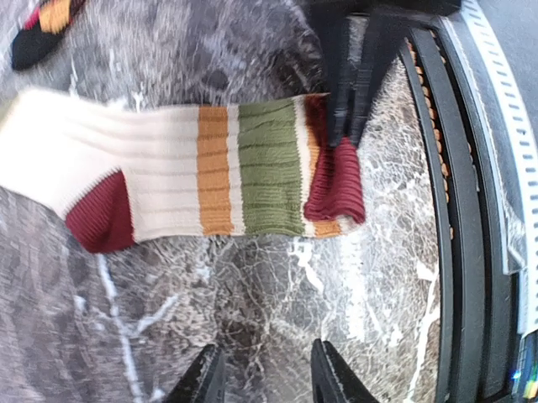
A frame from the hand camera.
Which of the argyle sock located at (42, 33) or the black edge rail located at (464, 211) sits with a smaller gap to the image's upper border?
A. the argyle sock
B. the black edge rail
A
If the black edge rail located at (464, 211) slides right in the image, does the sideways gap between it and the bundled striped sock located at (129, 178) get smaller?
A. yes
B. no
B
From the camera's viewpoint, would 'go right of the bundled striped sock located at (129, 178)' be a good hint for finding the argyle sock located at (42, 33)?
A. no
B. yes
A
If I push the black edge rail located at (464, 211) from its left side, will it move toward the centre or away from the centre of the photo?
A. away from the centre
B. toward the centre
A
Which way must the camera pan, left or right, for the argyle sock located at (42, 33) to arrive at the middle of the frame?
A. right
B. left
B
